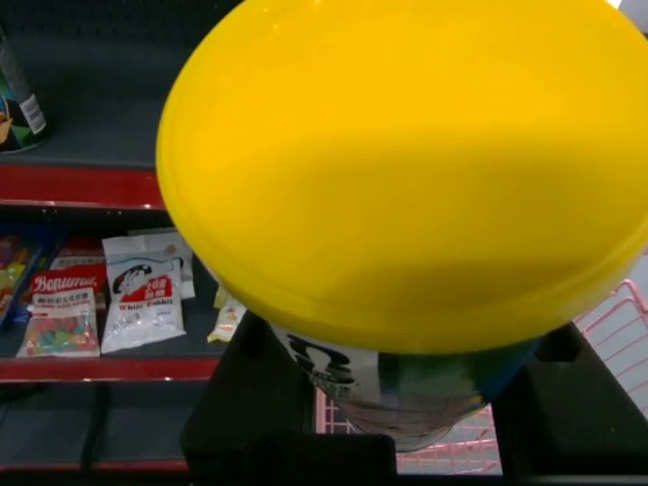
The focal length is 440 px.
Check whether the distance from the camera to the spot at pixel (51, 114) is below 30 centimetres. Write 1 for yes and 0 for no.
0
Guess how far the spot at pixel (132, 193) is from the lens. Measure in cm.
About 45.0 centimetres.
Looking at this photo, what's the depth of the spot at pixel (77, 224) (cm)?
Roughly 90.6 centimetres from the viewpoint.
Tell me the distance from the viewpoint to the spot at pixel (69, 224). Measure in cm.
Maybe 90.5 centimetres.
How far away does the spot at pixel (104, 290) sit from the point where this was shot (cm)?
79.3 centimetres or so.
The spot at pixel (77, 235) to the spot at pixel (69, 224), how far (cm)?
Estimated: 2.8 centimetres.
